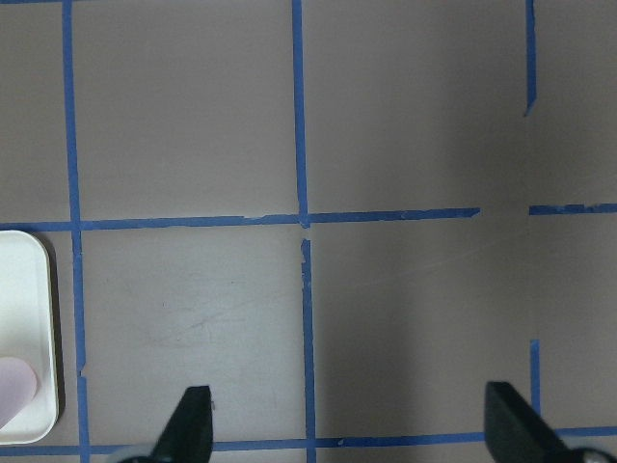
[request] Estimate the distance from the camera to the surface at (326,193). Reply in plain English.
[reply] Its depth is about 0.474 m.
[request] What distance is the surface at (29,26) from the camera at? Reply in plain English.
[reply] 0.468 m.
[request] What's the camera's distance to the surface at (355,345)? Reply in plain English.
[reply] 0.478 m from the camera.
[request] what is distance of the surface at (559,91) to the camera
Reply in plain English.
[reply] Looks like 0.473 m.
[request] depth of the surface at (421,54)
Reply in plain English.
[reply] The camera is 0.471 m from the surface at (421,54).
